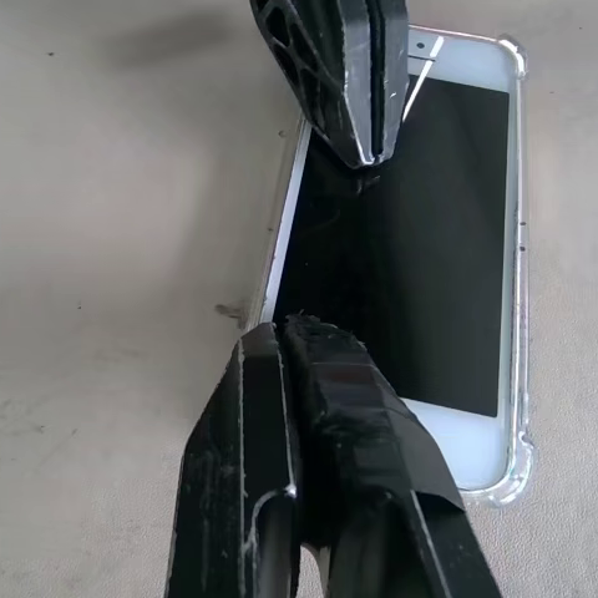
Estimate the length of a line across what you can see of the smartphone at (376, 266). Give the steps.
True span: about 5.9 cm
Endpoints: (265, 268), (525, 264)
Apparent span = sqrt((525 - 265)^2 + (268 - 264)^2) = 260 px
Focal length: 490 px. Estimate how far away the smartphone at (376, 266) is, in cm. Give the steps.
Depth = focal length * true span / apparent span = 490 * 5.9 / 260 = 11.1 cm
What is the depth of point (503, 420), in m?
0.10
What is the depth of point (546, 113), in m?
0.12
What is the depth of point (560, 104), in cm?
12.1
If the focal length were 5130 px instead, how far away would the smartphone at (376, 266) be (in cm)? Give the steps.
Depth = focal length * true span / apparent span = 5130 * 5.9 / 260 = 116.4 cm
